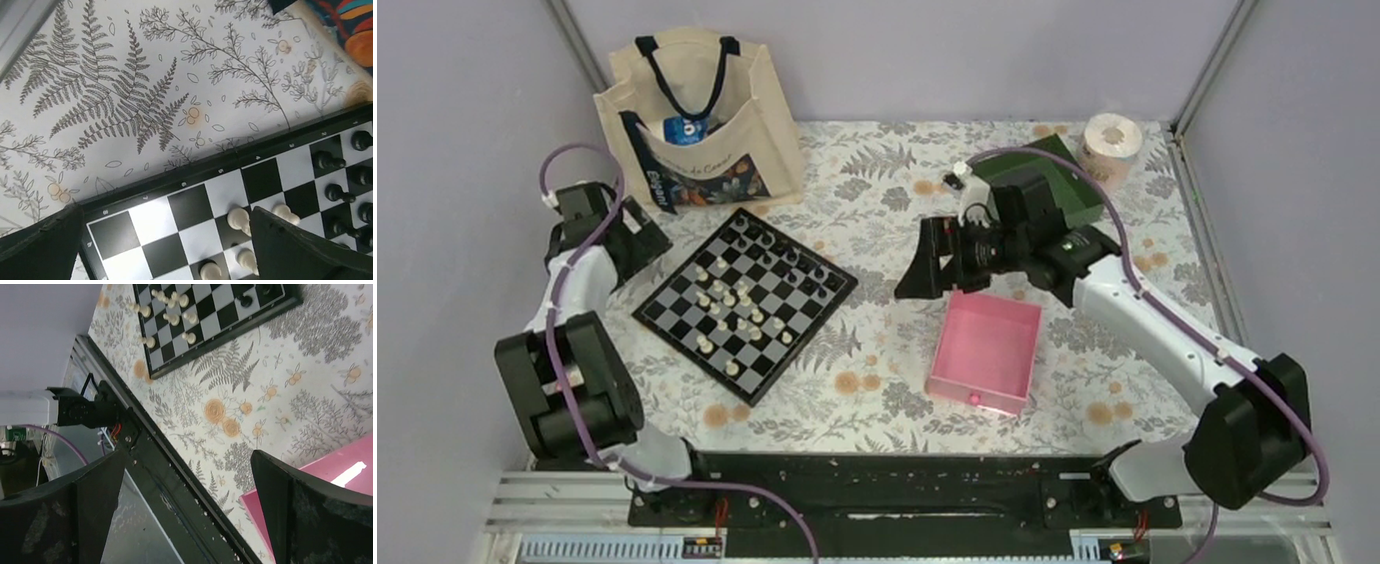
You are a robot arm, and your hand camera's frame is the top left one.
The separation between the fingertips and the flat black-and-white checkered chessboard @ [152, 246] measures 8.7 cm.
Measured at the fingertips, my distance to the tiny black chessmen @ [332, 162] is 16.3 cm.
